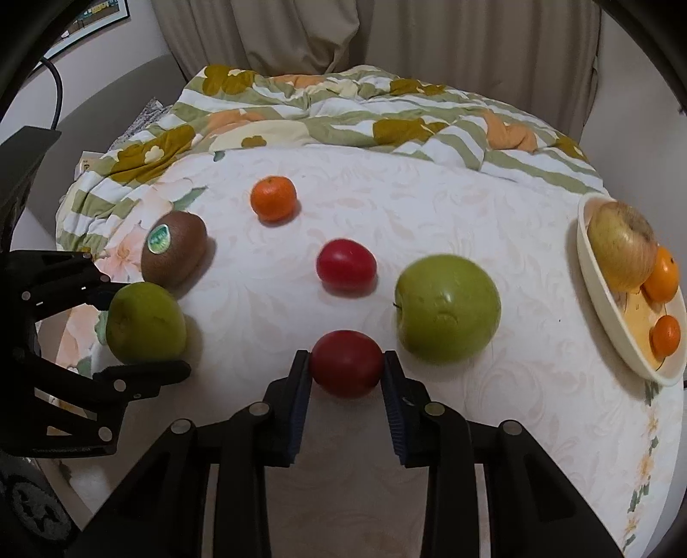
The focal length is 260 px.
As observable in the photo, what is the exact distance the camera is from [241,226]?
196 millimetres

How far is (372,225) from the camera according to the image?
0.610ft

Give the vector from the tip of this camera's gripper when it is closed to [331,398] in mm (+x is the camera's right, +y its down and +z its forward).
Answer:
(-8, 18, 1)

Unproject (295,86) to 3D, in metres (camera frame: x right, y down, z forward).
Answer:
(-0.175, -0.748, 0.722)

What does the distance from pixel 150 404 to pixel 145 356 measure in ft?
0.168

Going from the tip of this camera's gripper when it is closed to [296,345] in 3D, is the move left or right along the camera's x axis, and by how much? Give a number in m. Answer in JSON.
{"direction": "left", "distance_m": 0.028}

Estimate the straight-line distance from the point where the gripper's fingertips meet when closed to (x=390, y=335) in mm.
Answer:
33

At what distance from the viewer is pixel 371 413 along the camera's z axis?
0.125 meters

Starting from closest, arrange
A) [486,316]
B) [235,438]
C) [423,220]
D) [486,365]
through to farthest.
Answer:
[235,438] < [486,316] < [486,365] < [423,220]

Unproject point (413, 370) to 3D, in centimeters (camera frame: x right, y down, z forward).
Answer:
(3.7, 4.1, 13.4)

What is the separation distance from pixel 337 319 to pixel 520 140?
82.0 centimetres

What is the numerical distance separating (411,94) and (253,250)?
0.952 m

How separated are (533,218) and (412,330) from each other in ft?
0.587

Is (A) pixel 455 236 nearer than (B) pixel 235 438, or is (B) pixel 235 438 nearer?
(B) pixel 235 438

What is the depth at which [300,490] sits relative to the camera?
0.106 m

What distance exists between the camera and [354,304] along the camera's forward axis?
0.157 meters

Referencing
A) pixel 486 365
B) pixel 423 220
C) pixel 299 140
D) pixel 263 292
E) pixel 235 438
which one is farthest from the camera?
pixel 299 140

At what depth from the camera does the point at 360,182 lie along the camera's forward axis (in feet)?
0.696

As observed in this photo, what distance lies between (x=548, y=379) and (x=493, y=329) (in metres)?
0.071

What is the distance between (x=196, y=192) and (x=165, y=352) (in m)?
0.187

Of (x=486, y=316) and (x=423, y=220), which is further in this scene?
(x=423, y=220)

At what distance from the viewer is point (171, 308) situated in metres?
0.125

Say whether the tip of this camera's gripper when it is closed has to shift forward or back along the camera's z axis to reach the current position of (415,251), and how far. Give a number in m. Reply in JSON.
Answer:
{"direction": "forward", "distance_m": 0.043}

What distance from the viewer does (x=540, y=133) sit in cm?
57.7

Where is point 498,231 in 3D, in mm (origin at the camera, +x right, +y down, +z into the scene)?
(121, -48, 178)

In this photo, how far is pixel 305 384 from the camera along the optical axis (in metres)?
0.101

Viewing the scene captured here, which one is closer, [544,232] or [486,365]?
[486,365]
